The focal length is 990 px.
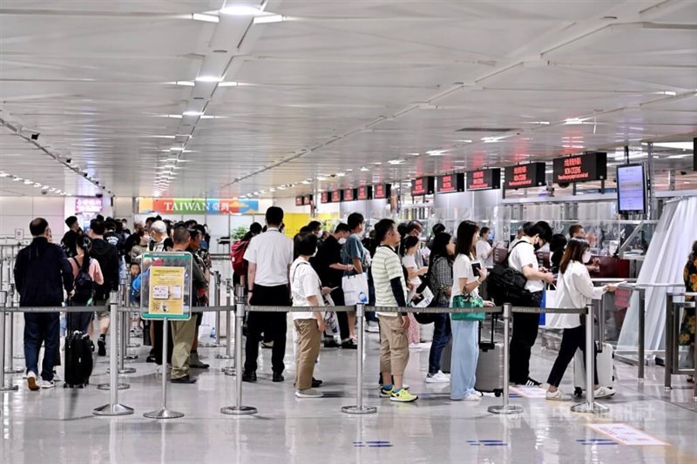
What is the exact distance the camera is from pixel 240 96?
1189 cm

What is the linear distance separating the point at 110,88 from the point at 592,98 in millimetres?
5640

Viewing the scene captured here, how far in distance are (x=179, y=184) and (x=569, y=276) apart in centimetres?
2761

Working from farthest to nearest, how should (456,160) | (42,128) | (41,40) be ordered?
(456,160) > (42,128) > (41,40)

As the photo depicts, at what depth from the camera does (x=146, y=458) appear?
7734mm

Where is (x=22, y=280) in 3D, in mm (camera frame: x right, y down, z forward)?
(-3560, 532, 10836)

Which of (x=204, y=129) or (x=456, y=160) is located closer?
(x=204, y=129)

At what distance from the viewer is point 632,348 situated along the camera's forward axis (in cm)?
1371

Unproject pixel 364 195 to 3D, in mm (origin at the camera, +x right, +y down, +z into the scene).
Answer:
(585, -1327, 36031)

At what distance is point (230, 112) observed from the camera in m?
13.7

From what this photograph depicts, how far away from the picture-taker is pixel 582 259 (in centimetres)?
1050

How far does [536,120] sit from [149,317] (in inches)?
279

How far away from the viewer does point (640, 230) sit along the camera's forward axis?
16.2 meters

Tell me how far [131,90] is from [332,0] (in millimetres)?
5271

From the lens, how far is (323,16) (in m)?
7.20

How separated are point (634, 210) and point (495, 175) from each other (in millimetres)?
7959

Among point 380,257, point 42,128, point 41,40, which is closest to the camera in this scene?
point 41,40

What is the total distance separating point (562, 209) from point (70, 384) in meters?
12.5

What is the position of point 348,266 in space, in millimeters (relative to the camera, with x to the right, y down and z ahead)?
(6, 504, 14375)

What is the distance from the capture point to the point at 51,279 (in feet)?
35.4

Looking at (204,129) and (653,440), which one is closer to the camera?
(653,440)

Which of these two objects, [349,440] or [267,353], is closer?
[349,440]

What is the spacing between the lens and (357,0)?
664 centimetres
